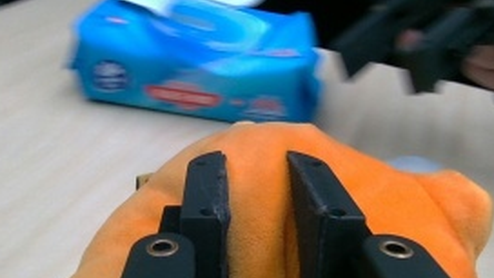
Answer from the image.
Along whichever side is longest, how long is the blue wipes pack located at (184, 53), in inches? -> 7.5
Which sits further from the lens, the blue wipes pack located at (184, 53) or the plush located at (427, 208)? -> blue wipes pack
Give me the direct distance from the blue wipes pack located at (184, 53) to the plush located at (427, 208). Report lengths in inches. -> 9.6
